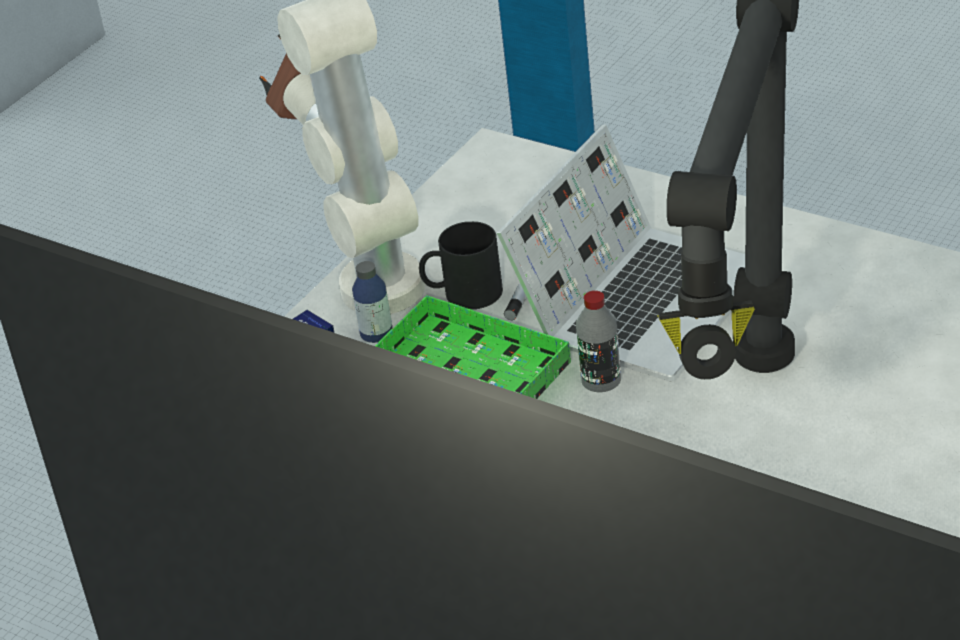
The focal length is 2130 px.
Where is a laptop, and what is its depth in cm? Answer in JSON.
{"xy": [603, 254], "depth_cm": 336.4}
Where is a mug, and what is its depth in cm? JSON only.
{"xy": [467, 265], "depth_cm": 330.4}
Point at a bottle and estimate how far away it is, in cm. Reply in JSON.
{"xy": [371, 303], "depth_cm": 327.0}
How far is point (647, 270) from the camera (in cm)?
337.0
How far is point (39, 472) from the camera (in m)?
4.32
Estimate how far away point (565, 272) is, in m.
3.29
